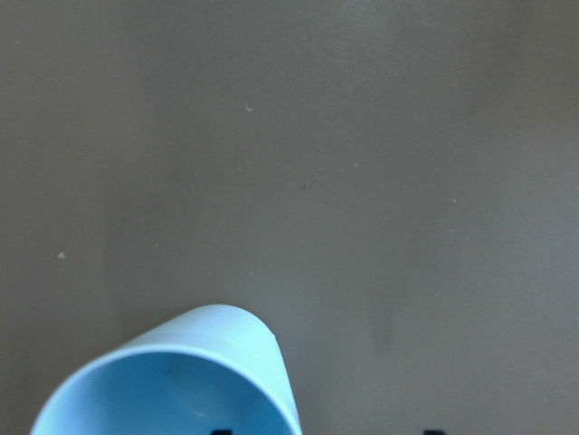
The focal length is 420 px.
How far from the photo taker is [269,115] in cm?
19.0

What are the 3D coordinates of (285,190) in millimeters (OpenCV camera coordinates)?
(-2, -12, 191)

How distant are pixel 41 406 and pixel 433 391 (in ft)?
0.60

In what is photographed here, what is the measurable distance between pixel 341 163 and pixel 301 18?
67 millimetres

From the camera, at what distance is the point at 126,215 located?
192mm

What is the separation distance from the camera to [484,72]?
188 mm

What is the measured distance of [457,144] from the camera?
0.19 metres

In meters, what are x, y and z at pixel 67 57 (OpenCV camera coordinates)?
(-0.101, -0.072, 0.189)

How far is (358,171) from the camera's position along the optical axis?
191 mm

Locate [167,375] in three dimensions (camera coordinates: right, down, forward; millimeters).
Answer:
(-56, 73, 192)

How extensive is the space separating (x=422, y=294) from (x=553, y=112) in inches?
3.98

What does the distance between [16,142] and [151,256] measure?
8.1cm

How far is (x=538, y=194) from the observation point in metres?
0.19

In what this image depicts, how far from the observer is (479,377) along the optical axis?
0.19m

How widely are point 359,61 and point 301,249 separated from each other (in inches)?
3.51

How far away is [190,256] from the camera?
0.632 feet

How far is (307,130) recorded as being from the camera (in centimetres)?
19.0

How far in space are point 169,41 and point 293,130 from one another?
69 millimetres
